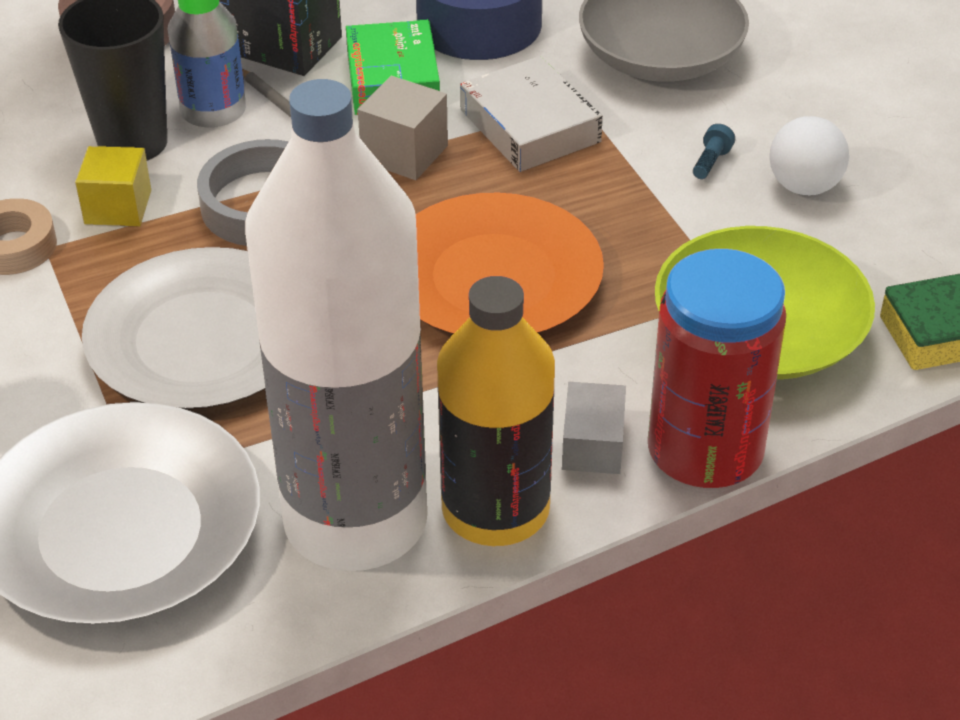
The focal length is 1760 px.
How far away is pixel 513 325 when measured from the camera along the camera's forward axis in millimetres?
954

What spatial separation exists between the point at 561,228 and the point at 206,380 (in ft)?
0.903

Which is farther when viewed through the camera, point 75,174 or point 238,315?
point 75,174

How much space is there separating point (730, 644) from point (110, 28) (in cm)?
102.7

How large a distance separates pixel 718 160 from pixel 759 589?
822mm

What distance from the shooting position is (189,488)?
1.080 metres

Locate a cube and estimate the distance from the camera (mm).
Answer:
[113, 186], 1237 mm

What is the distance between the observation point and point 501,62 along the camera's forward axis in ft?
4.611

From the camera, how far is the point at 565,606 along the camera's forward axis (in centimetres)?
199.7

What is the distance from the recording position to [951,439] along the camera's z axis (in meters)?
2.177

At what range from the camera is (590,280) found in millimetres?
1200

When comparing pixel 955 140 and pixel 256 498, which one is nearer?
pixel 256 498

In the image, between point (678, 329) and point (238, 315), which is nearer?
point (678, 329)

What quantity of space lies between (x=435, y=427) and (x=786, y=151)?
338 mm

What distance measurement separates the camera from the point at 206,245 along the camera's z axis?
124.9cm

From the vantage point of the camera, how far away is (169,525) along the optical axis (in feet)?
3.478

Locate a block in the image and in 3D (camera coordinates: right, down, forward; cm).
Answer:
(593, 427), at (7.0, 4.1, 108.1)

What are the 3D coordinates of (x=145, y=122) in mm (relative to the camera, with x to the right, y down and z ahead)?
(-245, -174, 1291)

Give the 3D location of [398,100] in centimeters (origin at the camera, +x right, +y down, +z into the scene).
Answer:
(-6.0, -19.0, 129.0)
